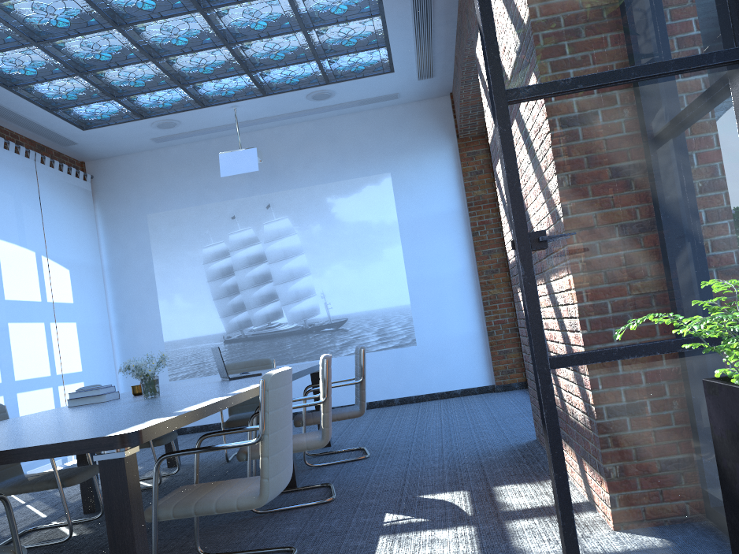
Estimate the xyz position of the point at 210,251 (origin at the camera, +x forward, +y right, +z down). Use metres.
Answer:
(9.65, -2.20, -0.35)

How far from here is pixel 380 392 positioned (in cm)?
931

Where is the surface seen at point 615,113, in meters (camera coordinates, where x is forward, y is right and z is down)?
(2.17, 0.75, -0.50)

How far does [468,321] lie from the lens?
926 cm

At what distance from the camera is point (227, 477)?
226 inches

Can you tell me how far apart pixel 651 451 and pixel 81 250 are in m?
8.57

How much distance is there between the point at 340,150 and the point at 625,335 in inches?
306

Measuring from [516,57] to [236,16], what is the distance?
478 cm

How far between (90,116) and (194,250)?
2264 mm

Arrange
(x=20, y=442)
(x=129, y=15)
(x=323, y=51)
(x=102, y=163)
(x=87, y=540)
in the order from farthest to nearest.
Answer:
(x=102, y=163) > (x=323, y=51) > (x=129, y=15) > (x=87, y=540) > (x=20, y=442)

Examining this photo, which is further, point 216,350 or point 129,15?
point 129,15

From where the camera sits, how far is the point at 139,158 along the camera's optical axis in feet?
32.3

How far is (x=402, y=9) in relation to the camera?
6702 mm

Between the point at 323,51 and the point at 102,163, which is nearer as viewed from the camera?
the point at 323,51

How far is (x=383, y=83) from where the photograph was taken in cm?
863

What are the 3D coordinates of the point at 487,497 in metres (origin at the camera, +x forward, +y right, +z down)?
(3.95, 0.67, 1.26)

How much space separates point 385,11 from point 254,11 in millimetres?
1251

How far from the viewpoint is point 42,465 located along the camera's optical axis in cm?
755

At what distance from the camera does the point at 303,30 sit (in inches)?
269

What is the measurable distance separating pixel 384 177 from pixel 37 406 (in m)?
5.12

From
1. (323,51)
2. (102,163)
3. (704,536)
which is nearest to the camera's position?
(704,536)

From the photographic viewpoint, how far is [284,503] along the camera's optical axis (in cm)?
451

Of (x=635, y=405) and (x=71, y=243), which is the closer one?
(x=635, y=405)
